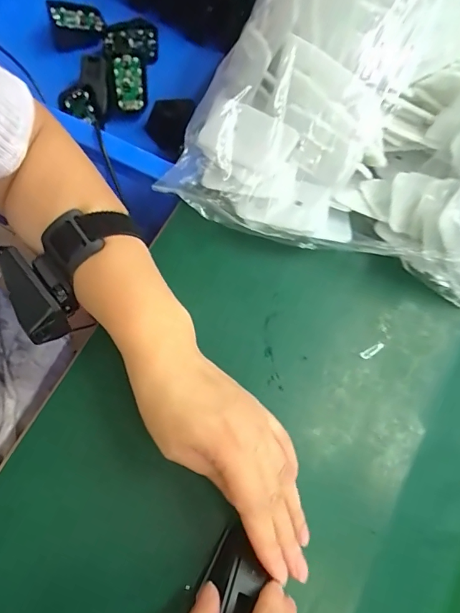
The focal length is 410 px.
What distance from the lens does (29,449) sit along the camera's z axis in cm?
27.5

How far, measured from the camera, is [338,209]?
13.75 inches

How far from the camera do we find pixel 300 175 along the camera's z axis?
1.125ft

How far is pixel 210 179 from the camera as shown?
1.061 feet

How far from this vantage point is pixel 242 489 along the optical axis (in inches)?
8.68

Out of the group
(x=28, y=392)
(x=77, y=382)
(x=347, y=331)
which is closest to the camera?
(x=77, y=382)

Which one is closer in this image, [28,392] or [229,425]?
[229,425]

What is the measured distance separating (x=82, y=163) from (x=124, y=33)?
0.314 metres

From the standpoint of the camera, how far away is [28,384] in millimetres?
378

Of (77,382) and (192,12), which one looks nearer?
(77,382)

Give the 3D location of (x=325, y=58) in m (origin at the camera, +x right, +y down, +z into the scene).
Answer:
(0.063, -0.168, 0.326)

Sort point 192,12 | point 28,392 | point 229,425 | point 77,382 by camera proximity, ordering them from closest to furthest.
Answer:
point 229,425, point 77,382, point 28,392, point 192,12

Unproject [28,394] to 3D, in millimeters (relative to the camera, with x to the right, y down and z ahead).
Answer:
(-196, 88, 373)

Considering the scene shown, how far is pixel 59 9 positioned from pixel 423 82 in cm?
42.0

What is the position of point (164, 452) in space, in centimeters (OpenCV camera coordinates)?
(-4.1, 9.2, 24.1)

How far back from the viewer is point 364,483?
288 mm

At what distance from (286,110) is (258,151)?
0.111ft

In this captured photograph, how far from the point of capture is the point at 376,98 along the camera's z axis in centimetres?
32.0

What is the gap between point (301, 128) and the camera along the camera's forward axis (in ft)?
1.086

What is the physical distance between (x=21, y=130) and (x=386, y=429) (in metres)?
0.316

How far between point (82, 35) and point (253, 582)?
23.98 inches

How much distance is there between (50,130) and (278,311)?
0.209 metres

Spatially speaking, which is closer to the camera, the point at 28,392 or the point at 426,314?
the point at 426,314
